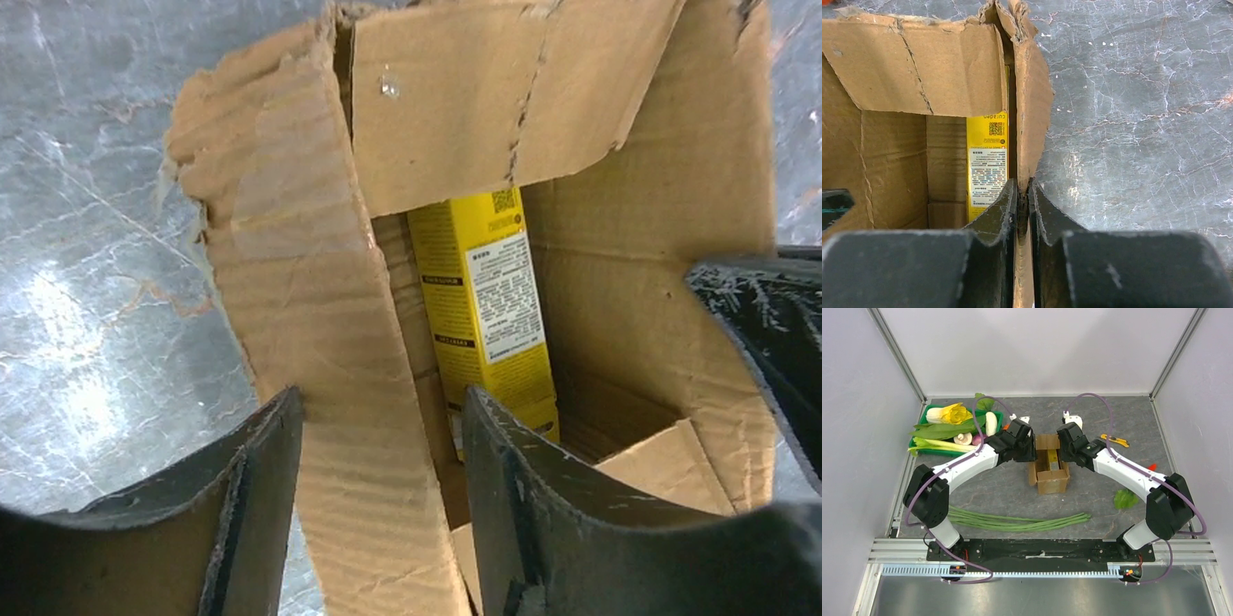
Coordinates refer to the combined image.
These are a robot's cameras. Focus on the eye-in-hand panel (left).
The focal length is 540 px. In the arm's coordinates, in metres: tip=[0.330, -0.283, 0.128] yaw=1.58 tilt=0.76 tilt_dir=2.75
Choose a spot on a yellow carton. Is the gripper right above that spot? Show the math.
Yellow carton: pixel (479, 311)
Spot straight below the gripper: (380, 403)
Offset right in the image ≈ 0.073 m
Offset up in the image ≈ 0.012 m
Image right, in the arm's axes = (cos(yaw), sin(yaw)) = (cos(1.58), sin(1.58)) = (-0.009, 1.000)
Image up, in the arm's axes = (-sin(yaw), cos(yaw)) = (-1.000, -0.009)
Move = offset right × image right + offset up × image up = 0.073 × (-0.009, 1.000) + 0.012 × (-1.000, -0.009) = (-0.013, 0.073) m
Goal = tip + move = (0.330, -0.283) + (-0.013, 0.073) = (0.317, -0.210) m
Distance to move = √((-0.013)² + 0.073²) = 0.074 m
Lined up (within 0.02 m)? 0.074 ≥ 0.02, so no
